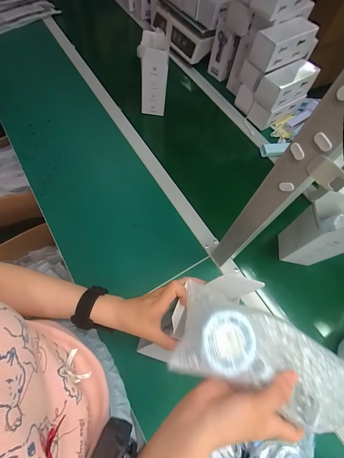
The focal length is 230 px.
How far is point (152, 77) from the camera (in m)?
0.650
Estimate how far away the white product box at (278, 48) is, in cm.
66.3
